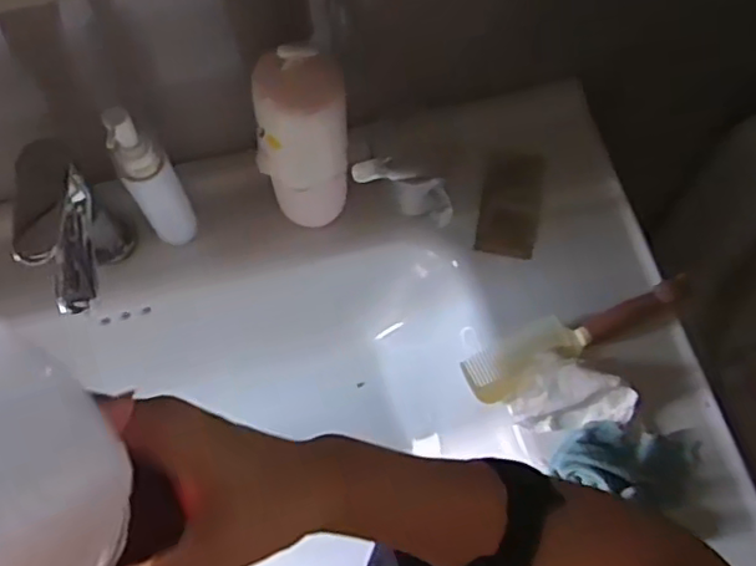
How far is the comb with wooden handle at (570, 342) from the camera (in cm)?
66.0
